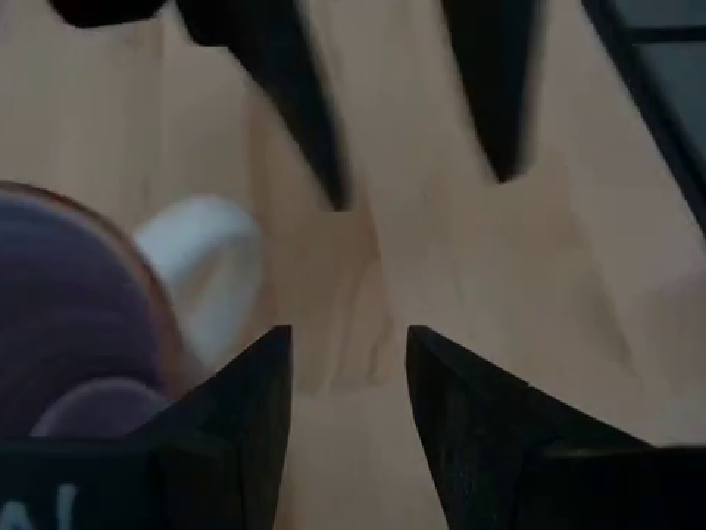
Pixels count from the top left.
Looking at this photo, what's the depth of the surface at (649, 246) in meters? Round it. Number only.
0.23
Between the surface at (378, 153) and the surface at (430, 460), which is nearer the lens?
surface at (430, 460)
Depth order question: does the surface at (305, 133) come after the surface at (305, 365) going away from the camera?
nope
